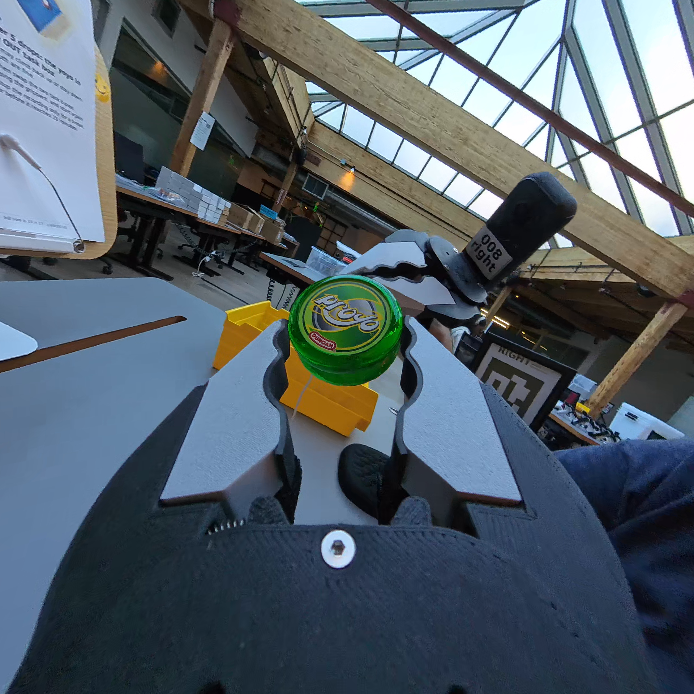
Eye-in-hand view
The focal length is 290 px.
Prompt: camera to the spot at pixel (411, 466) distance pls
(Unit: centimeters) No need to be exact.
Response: 7

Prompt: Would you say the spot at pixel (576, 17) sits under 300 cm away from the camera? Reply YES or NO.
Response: NO

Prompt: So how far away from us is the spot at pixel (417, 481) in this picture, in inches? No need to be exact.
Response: 3

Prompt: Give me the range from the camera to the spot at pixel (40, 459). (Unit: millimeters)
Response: 241

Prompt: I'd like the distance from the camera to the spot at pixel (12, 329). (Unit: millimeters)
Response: 346

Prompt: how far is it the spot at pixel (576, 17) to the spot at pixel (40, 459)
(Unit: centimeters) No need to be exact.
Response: 779

